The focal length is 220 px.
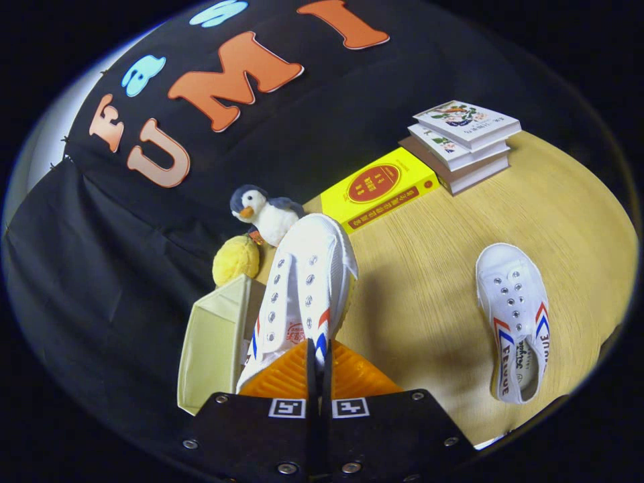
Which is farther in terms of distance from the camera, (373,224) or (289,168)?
(289,168)

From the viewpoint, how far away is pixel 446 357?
213 millimetres

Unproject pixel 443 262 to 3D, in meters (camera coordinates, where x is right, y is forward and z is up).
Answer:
(0.190, 0.305, -0.036)

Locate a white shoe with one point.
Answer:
[308,282]

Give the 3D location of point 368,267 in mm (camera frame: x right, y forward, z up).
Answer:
(85, 392, -53)

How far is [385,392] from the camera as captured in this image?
0.244 feet

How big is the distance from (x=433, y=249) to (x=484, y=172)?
0.716 ft

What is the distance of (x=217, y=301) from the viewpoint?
36.2 cm

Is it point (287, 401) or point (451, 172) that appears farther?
point (451, 172)

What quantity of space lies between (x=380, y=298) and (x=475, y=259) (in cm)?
16.8

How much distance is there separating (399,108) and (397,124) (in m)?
0.065

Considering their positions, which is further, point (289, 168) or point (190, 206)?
point (190, 206)

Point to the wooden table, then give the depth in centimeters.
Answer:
(418, 302), 29.2 centimeters

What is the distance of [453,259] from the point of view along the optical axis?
0.975ft

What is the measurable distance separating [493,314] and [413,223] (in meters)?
0.252

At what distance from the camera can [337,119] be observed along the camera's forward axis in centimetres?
57.6

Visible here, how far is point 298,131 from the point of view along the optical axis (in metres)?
0.610

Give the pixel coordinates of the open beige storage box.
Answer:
(214, 343)

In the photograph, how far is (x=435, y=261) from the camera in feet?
1.035

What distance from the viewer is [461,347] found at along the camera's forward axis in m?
0.209
